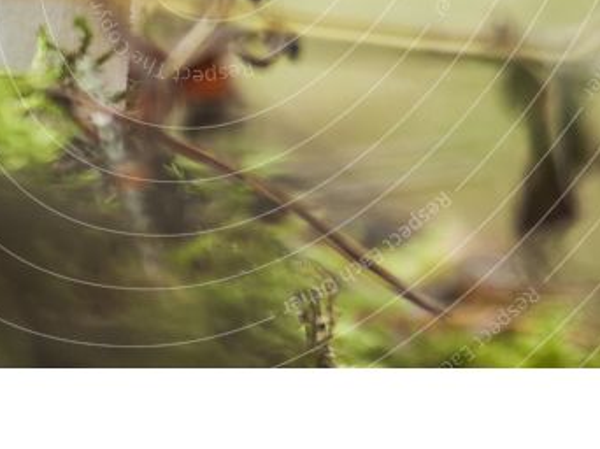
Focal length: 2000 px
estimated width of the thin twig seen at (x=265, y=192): 0.002 meters
